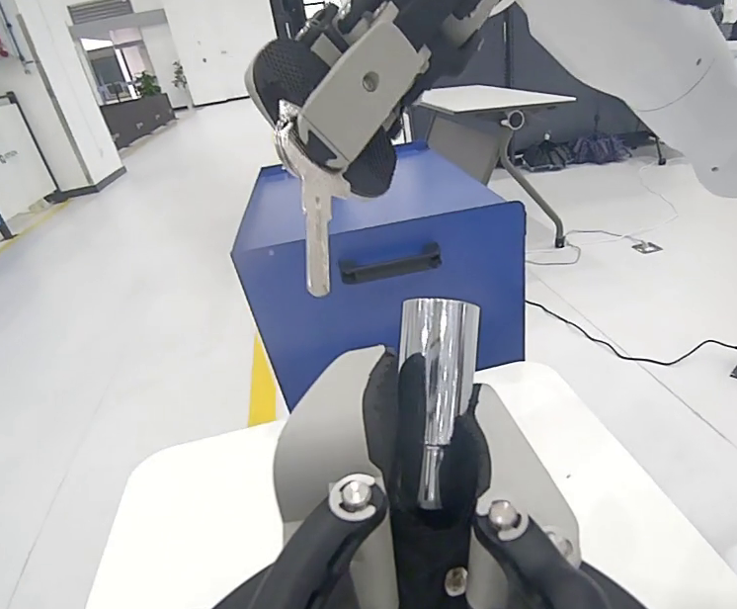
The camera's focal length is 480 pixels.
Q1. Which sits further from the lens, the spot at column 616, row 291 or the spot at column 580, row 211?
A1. spot at column 580, row 211

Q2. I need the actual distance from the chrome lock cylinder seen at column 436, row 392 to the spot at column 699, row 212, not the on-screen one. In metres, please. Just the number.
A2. 3.35

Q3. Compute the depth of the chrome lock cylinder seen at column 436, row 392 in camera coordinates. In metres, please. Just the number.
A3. 0.11

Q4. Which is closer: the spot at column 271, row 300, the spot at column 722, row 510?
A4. spot at column 271, row 300

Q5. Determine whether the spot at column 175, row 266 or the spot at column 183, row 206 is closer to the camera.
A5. spot at column 175, row 266

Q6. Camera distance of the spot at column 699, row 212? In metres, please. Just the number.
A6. 2.74

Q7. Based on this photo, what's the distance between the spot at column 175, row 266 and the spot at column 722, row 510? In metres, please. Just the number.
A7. 3.17

